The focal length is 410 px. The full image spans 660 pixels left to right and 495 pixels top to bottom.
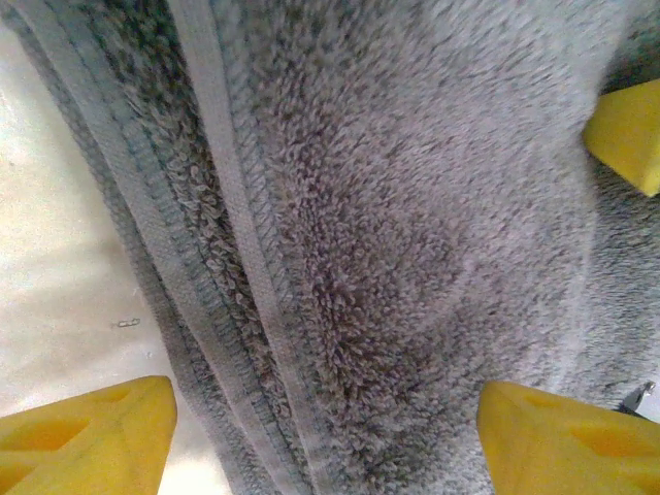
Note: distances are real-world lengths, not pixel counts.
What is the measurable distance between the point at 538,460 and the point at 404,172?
0.063 meters

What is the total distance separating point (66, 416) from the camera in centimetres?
7.1

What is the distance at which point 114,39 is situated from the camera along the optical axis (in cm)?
7.1

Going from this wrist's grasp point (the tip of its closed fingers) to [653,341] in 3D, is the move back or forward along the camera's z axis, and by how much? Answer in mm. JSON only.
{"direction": "forward", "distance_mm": 59}

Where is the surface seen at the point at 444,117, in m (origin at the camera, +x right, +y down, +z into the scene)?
(0.028, -0.031, 0.093)

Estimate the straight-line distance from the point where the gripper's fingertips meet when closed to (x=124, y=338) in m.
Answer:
0.055

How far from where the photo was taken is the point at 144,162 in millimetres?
79

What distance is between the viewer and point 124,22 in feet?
0.230

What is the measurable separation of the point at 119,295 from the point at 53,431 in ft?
0.118

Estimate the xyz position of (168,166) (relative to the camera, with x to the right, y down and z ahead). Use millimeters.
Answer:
(-31, -17, 80)

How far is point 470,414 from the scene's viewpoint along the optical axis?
0.121m

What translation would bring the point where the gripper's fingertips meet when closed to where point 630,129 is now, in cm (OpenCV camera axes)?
(8.3, -6.7, 1.6)

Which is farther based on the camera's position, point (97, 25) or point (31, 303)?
point (31, 303)

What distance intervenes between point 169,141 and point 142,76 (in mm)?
12

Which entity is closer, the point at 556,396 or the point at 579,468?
the point at 579,468

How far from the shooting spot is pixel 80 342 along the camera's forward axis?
9.9 cm

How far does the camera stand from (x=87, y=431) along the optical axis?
0.216 feet

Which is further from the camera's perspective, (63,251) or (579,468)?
(63,251)

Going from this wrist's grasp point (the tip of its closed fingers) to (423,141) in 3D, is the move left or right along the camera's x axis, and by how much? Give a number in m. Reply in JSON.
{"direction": "right", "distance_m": 0.023}

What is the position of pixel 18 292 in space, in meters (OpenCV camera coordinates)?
(-0.067, 0.009, 0.089)

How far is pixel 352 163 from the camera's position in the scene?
92mm

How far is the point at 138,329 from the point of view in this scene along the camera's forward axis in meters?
0.106

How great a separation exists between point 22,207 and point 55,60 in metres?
0.032
